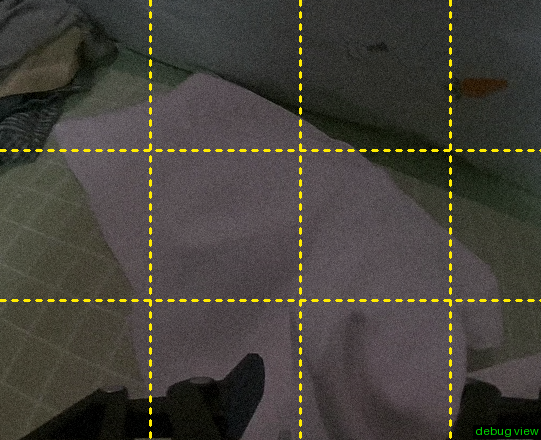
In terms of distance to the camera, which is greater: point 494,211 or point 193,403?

point 494,211

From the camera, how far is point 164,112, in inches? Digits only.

20.6

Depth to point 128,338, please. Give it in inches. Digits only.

11.7

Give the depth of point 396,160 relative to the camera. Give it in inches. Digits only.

20.8

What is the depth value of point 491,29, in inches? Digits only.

13.7

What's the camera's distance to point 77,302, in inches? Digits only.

12.3

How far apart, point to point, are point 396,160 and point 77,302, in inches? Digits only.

16.6

